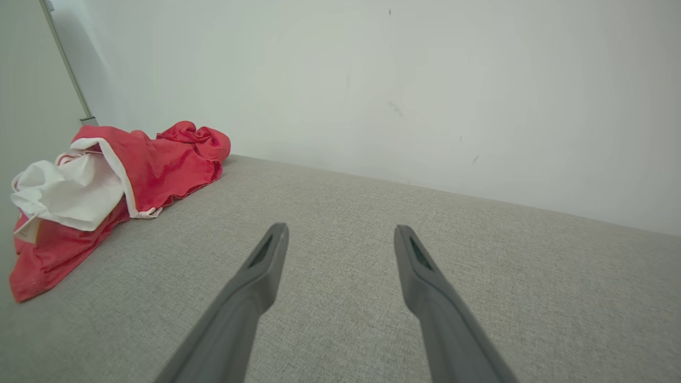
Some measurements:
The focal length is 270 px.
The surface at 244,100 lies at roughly 688 millimeters from the camera.
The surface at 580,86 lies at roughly 384 millimeters from the camera.
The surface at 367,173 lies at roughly 619 millimeters from the camera.
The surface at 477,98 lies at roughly 454 millimeters from the camera.
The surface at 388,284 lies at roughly 217 millimeters from the camera.
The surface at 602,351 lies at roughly 163 millimeters from the camera.
